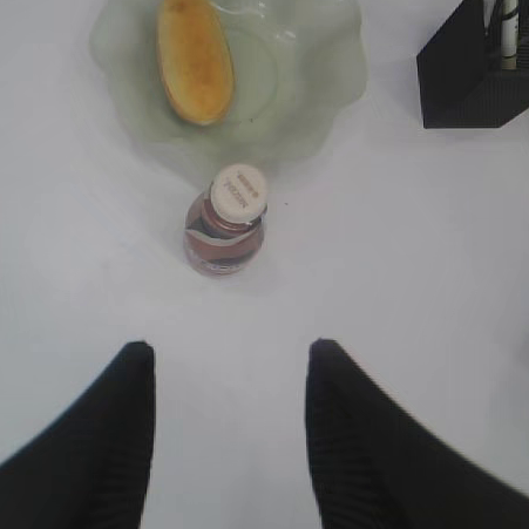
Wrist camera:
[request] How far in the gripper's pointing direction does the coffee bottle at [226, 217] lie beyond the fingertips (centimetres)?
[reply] Estimated 20.2 cm.
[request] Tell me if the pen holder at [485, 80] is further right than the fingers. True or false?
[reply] True
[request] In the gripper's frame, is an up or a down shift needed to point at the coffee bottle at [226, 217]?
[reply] It's down in the gripper's frame.
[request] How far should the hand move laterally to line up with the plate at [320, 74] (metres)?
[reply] Approximately 0.079 m to the right.
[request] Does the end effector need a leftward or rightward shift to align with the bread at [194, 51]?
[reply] Pretty sure it's left.
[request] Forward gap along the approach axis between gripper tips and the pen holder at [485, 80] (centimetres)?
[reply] That'd be 33.9 cm.
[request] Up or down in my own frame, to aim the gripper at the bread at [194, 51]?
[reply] Shift up.
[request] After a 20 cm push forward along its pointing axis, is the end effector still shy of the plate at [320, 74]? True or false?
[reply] True
